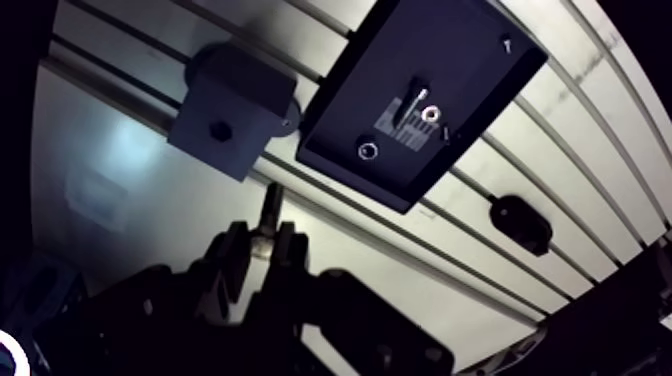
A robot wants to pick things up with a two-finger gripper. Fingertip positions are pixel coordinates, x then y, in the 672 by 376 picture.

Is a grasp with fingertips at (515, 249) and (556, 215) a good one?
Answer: Yes

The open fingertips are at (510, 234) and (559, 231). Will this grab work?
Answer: No

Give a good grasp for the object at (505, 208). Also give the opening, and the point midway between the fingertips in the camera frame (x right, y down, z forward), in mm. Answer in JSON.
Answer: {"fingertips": [[509, 242], [540, 211]], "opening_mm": 57, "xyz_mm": [224, 34, 405]}

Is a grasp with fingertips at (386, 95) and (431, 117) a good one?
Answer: Yes

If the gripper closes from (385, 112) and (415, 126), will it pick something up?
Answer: Yes

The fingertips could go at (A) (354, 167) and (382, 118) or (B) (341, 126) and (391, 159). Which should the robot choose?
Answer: B

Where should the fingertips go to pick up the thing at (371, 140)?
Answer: [[338, 124], [394, 161]]

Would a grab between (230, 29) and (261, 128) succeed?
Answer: No

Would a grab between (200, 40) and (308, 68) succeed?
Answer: No

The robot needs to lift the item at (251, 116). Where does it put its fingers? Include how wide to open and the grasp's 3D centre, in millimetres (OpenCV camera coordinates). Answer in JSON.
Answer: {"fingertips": [[187, 86], [278, 138]], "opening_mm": 90, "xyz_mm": [-83, -72, 306]}

